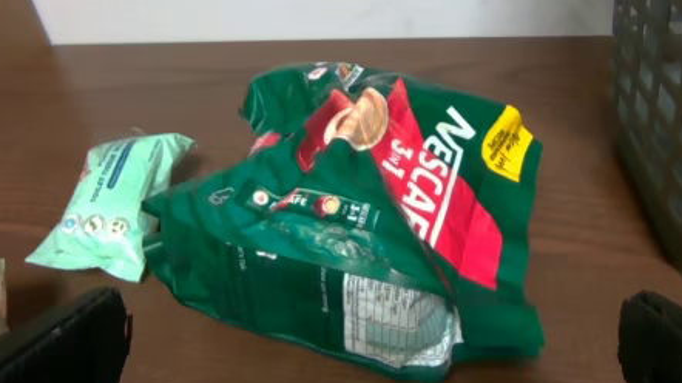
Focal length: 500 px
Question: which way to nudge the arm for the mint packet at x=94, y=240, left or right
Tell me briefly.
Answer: Left, no doubt.

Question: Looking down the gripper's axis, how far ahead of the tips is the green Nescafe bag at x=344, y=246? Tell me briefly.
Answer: 0.117 m forward.

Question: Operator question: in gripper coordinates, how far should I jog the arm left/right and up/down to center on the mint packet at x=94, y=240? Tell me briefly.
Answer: Shift 0.182 m left and 0.130 m down.

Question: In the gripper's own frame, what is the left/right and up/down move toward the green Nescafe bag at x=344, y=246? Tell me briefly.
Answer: Move 0.013 m left and 0.075 m down.

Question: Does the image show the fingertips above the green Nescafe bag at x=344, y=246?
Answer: Nope.

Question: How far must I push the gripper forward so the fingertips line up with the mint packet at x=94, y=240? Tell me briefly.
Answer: Estimated 0.192 m.

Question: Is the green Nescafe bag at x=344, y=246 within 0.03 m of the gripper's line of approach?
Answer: nope

